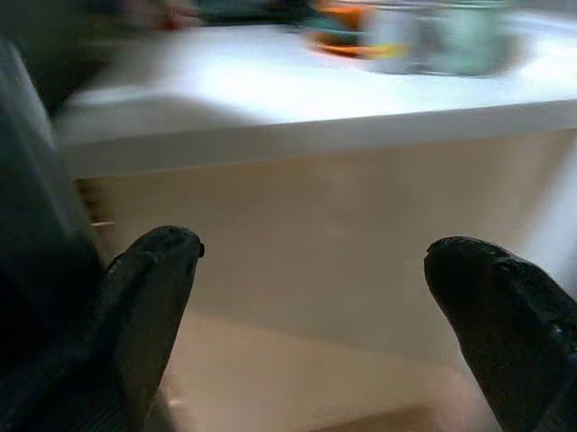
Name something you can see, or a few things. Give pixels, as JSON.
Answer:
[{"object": "white counter", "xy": [315, 98]}]

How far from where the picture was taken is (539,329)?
62 mm

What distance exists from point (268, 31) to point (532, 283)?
0.878m

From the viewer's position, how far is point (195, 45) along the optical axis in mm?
802

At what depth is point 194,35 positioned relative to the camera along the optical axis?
2.752 feet

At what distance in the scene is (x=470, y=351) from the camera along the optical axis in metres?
0.084

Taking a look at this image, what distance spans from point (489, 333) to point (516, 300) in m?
0.013

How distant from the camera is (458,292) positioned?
0.088 meters

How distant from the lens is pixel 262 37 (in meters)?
0.793

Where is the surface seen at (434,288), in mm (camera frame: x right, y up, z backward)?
(40, -21, -100)

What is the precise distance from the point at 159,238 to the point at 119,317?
0.022 metres

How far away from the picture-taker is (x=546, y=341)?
2.38 inches

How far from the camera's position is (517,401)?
69mm

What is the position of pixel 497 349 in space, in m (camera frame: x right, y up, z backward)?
(0.043, -0.028, -0.074)
